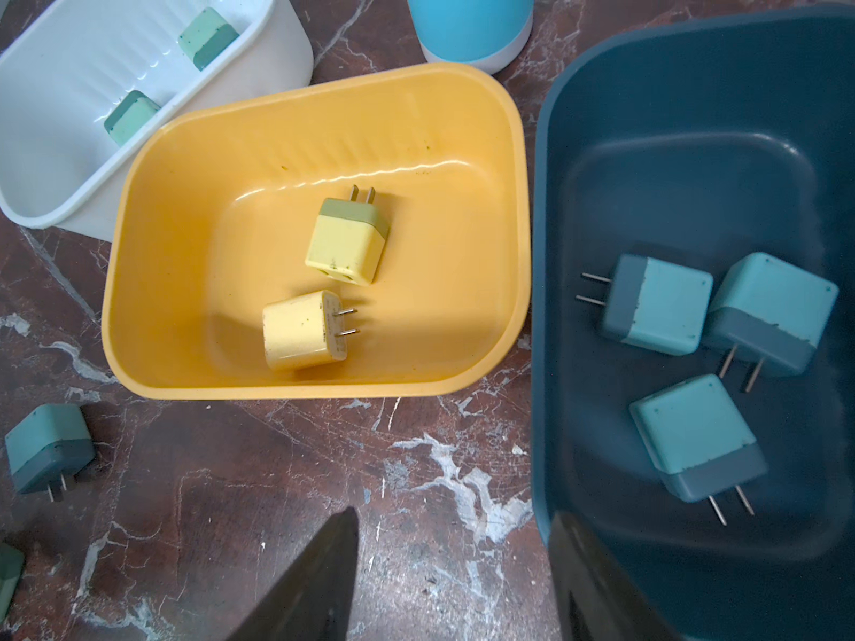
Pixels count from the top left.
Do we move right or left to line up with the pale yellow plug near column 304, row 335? left
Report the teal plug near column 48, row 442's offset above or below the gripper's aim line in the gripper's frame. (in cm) 9.5 cm down
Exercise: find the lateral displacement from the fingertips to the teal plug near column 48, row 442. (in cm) 28.5 cm left
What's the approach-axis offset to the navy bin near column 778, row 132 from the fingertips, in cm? around 16.4 cm
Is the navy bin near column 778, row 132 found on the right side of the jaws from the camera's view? yes
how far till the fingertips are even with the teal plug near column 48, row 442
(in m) around 0.126 m
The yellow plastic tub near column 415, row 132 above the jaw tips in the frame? yes
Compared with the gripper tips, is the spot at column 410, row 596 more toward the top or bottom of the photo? bottom
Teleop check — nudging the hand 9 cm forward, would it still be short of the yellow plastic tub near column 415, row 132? yes
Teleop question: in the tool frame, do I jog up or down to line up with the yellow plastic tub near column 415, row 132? up
